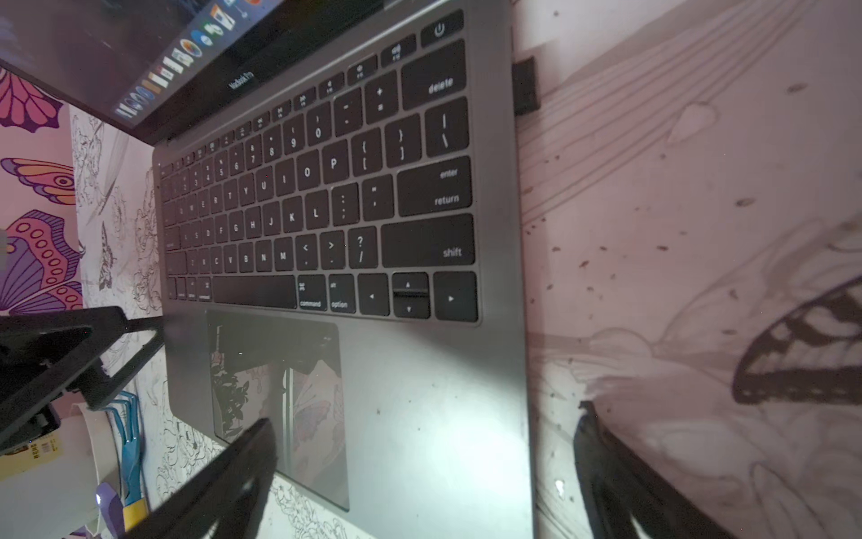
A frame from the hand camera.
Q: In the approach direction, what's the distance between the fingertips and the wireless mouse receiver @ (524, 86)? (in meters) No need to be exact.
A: roughly 0.05 meters
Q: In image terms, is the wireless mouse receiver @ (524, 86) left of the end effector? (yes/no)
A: no
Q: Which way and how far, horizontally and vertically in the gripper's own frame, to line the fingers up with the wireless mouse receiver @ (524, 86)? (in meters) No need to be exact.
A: 0.03 meters right; 0.09 meters up
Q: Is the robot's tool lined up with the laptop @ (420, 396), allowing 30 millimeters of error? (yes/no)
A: yes
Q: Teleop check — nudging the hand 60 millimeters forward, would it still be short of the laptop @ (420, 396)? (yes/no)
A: no
